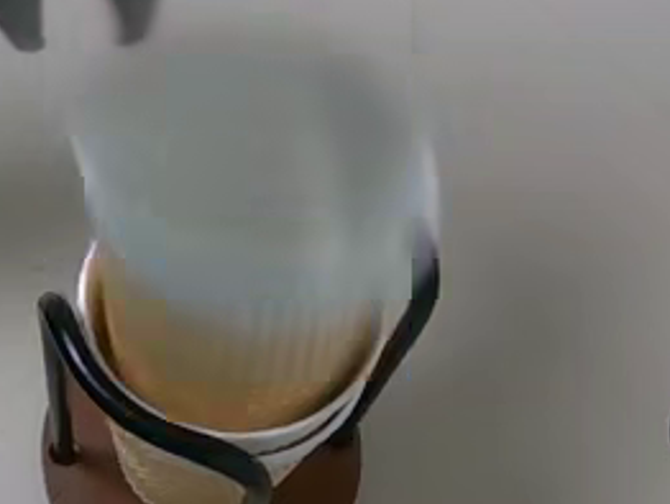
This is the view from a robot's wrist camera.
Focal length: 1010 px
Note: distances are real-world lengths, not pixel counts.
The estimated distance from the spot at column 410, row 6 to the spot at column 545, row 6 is 2.5 in.
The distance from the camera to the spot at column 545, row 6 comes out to 18.5 in.
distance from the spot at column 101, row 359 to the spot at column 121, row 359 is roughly 0.2 in
